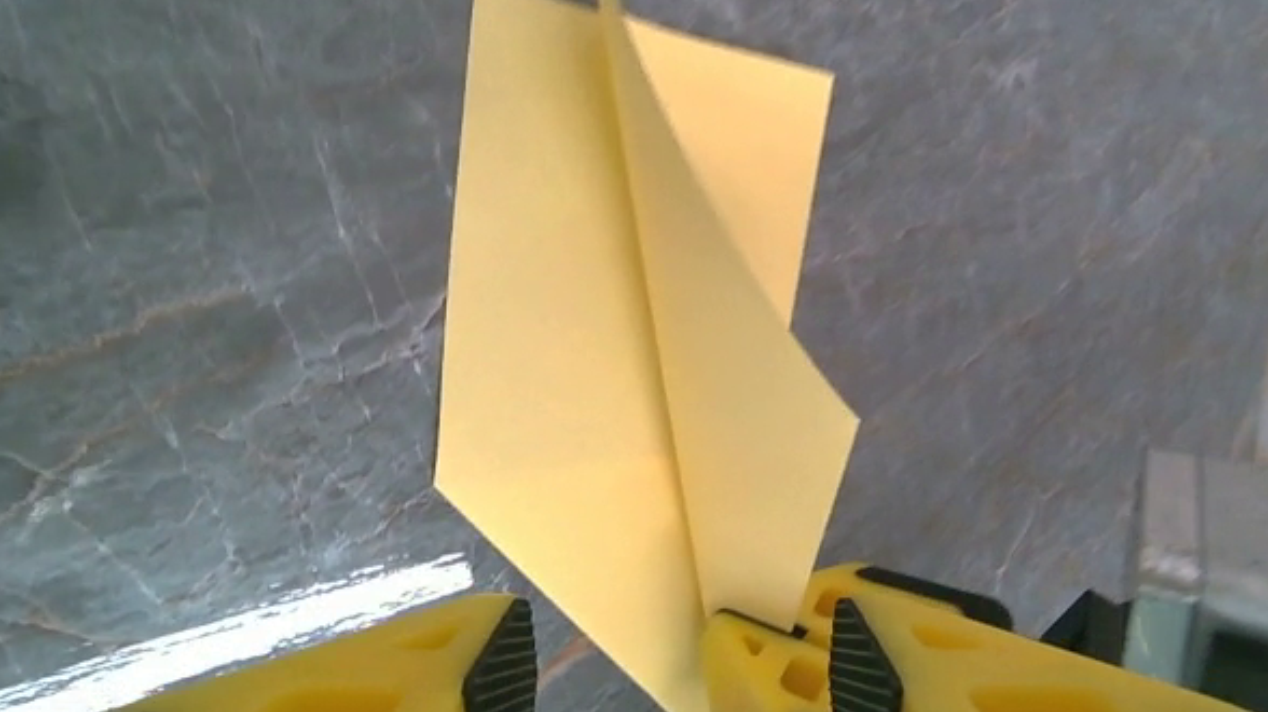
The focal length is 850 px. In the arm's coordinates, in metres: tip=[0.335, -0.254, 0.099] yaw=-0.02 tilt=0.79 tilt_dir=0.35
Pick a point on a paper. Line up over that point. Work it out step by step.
Paper: at (645, 439)
Going straight down, the gripper lands at: (363, 444)
Offset right in the image ≈ 0.065 m
Offset up in the image ≈ -0.015 m
Image right, in the arm's axes = (cos(yaw), sin(yaw)) = (cos(-0.02), sin(-0.02)) = (1.000, -0.020)
Image up, in the arm's axes = (-sin(yaw), cos(yaw)) = (0.020, 1.000)
Move = offset right · image right + offset up · image up = 0.065 · (1.000, -0.020) + (-0.015) · (0.020, 1.000) = (0.065, -0.016) m
New position = tip + move = (0.335, -0.254) + (0.065, -0.016) = (0.400, -0.270) m
Length of the move = √(0.065² + (-0.016)²) = 0.067 m
Lined up before moving (within 0.02 m)? 0.067 ≥ 0.02, so no
